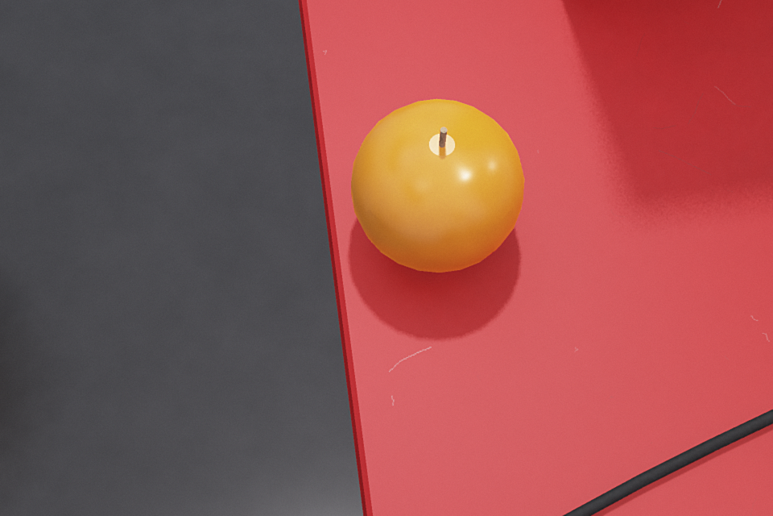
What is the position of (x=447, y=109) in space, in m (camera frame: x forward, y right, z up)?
(0.608, 0.022, 0.055)

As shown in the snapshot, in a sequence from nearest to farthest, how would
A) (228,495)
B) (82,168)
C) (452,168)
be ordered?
(452,168)
(228,495)
(82,168)

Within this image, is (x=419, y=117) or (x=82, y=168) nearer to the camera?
(x=419, y=117)

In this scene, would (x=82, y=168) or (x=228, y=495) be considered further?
(x=82, y=168)

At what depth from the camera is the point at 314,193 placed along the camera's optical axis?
1540mm

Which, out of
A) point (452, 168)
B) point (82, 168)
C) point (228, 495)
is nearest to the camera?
point (452, 168)

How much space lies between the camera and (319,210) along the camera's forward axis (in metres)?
1.531

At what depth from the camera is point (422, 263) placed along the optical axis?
2.002 feet

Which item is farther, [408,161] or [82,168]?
[82,168]

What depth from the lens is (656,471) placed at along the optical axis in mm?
601

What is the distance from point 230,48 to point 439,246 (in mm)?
1045

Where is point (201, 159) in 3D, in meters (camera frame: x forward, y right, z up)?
(1.553, -0.175, 0.093)

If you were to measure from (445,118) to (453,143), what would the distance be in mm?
12

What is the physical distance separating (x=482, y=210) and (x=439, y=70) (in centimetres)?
10.7

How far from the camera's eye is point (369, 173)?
1.979 ft

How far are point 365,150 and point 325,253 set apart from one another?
2.961 feet

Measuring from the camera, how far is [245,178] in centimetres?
154.5

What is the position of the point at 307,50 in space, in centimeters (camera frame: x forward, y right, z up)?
(68.9, -3.3, 8.7)

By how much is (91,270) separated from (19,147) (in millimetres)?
151

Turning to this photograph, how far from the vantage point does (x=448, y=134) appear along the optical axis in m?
0.599

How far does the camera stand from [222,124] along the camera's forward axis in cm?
157.1

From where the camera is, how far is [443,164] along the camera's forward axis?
59.3 cm

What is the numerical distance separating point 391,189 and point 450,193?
22 mm
